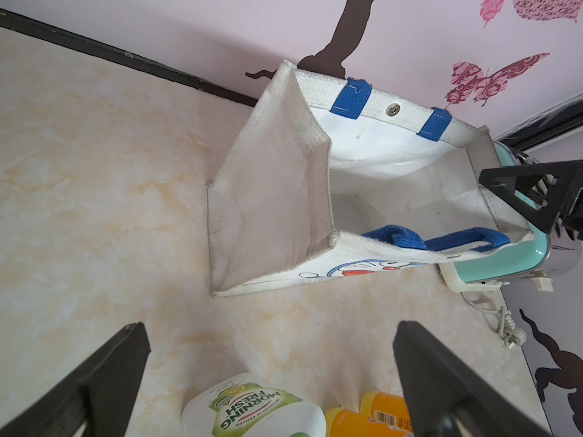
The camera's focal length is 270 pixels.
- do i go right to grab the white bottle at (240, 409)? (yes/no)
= no
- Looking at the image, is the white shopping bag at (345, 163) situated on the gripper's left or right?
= right
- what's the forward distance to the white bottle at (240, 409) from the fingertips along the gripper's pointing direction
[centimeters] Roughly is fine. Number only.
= 6
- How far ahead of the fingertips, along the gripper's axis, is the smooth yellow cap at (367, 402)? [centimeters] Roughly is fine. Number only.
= 15
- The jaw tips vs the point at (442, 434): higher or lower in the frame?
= higher
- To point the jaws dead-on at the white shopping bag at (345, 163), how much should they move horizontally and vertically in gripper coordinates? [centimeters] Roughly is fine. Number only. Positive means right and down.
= 10, 5
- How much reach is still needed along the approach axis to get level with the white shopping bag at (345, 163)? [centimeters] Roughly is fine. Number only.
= 28
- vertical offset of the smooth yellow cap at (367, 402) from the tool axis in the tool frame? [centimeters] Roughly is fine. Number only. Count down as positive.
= 34
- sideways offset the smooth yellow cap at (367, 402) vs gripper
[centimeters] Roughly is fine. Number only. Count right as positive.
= 14
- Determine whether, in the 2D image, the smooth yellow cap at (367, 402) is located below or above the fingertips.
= below
